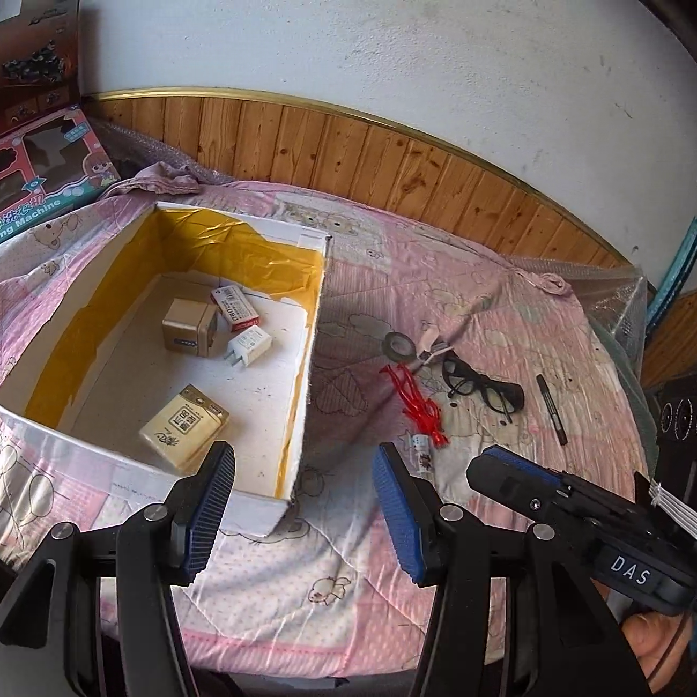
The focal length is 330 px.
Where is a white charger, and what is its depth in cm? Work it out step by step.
Pixel: (250, 346)
Endpoints: (229, 361), (265, 331)
Size in pixels = sqrt((265 - 229)**2 + (361 - 331)**2) = 47 px
Physical size ~ 5.4 cm
Depth = focal length * physical size / size in pixels = 330 * 5.4 / 47 = 37.9 cm
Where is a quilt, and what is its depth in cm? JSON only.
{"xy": [364, 554], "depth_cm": 26.3}
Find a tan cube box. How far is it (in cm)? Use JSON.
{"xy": [189, 326], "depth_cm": 33.2}
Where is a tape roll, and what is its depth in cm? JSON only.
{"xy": [398, 345], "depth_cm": 44.2}
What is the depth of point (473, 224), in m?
0.686
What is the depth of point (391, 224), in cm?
69.2
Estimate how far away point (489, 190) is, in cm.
60.7
